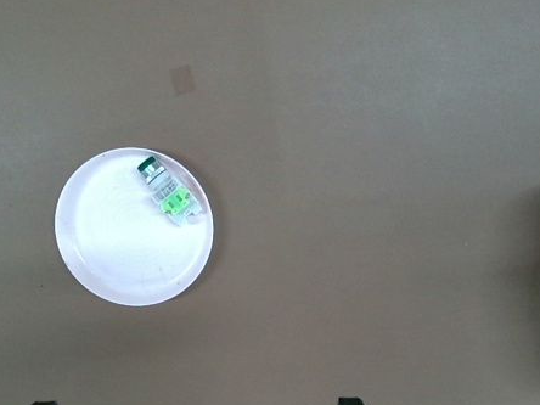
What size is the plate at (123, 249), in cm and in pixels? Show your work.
Real size ≈ 18.6 cm
Edges: (55, 226), (213, 226)
Size in the image = 213 − 55 = 158 px
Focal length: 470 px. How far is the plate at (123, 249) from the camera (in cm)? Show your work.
Distance from the camera = focal length × real size / size in the image = 470 × 18.6 / 158 = 55.3 cm
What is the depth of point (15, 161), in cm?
55.6
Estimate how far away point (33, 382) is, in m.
0.598
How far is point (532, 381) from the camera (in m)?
0.568
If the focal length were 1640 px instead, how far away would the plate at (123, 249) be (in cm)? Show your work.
Distance from the camera = focal length × real size / size in the image = 1640 × 18.6 / 158 = 193.1 cm
